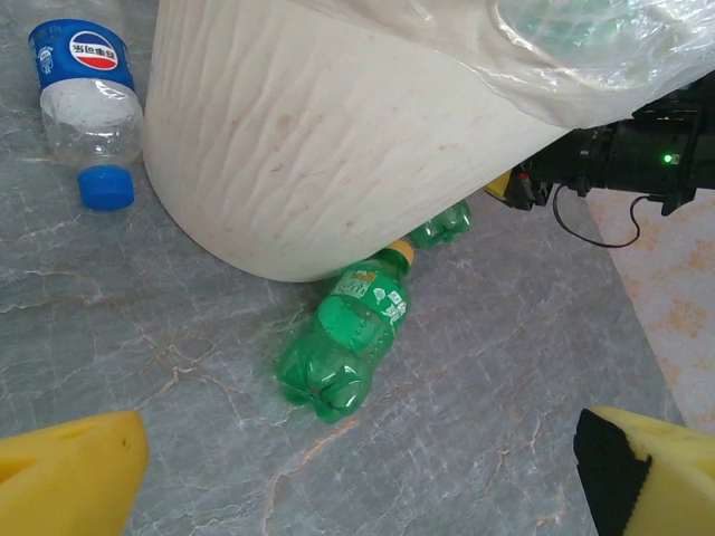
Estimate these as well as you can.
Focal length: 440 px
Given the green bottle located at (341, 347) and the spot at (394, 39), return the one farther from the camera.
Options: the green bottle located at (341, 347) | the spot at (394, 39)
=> the green bottle located at (341, 347)
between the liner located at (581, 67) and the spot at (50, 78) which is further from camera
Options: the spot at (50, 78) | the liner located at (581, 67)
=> the spot at (50, 78)
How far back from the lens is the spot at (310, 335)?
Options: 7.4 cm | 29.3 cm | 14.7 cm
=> 29.3 cm
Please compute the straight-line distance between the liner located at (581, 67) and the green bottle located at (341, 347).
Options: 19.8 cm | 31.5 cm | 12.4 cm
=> 19.8 cm
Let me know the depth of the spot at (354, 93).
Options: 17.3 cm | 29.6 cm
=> 17.3 cm
